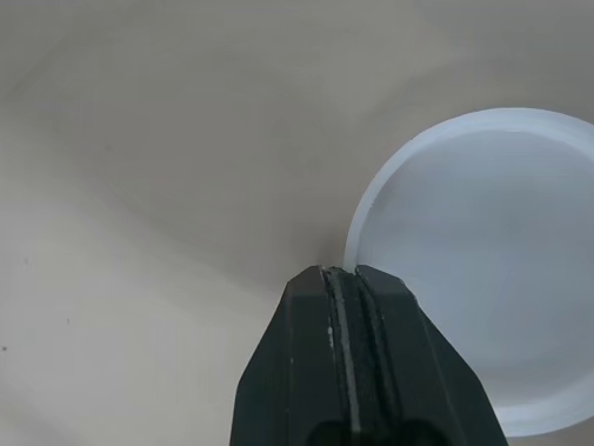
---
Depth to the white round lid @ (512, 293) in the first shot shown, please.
The depth is 10.1 cm.

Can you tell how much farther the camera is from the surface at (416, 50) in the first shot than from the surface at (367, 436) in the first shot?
That's about 5.3 cm.

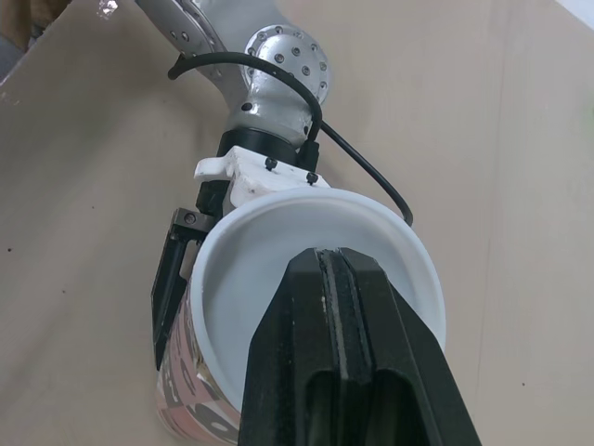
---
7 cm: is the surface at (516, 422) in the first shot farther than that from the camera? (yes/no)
Yes

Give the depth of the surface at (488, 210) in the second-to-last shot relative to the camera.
It's 10.1 cm away.

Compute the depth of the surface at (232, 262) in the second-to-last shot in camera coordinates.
Approximately 11.0 cm.

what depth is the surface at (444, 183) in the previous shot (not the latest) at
It's roughly 10.1 cm from the lens.

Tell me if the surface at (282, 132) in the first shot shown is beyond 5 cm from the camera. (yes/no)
Yes

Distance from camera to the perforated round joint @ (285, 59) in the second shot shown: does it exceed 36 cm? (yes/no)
No

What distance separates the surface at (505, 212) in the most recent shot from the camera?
Its depth is about 33.6 cm.

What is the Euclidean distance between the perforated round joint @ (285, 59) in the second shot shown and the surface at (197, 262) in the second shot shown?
Roughly 15.8 cm in a straight line.

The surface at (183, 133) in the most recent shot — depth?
Estimated at 24.7 cm.

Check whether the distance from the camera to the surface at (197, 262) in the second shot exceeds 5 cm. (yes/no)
Yes

